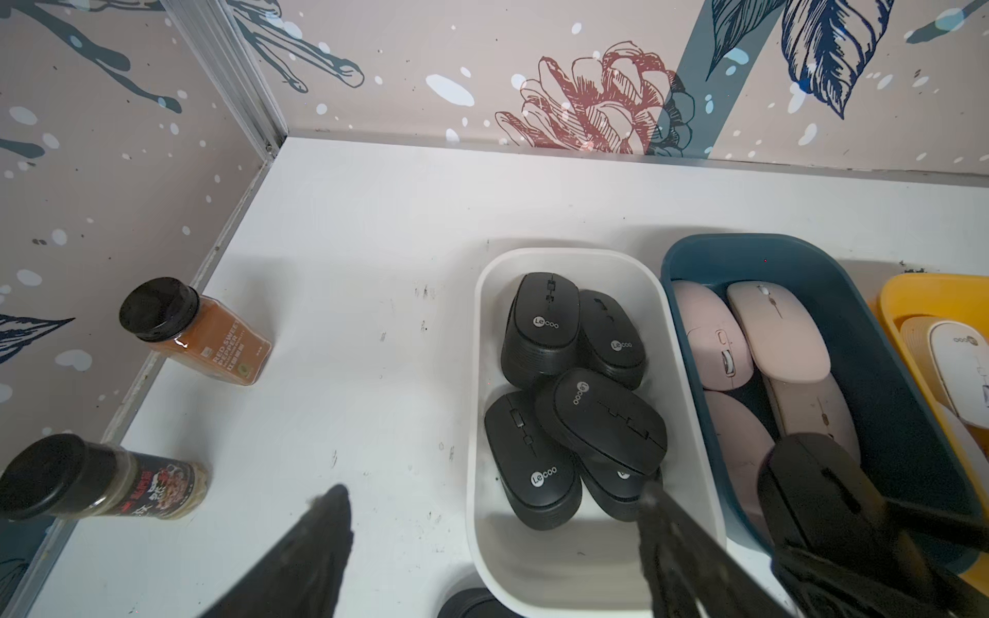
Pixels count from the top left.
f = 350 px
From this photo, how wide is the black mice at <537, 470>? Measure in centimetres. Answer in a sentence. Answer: The real width of the black mice at <537, 470> is roughly 5.2 cm.
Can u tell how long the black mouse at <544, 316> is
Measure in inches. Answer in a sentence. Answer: At full length, the black mouse at <544, 316> measures close to 3.6 in.
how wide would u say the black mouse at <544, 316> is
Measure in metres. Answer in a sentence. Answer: To fit around the black mouse at <544, 316>, the fingers should spread 0.058 m.
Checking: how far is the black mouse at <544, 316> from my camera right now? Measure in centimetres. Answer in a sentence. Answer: Looking through the camera, the black mouse at <544, 316> is about 28.3 cm away.
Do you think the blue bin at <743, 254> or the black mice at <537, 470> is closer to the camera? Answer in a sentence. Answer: Between the black mice at <537, 470> and the blue bin at <743, 254>, the nearer to the camera turns out to be the black mice.
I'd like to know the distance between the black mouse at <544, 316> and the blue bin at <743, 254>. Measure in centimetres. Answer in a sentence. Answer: The distance from the black mouse at <544, 316> to the blue bin at <743, 254> is 21.6 cm.
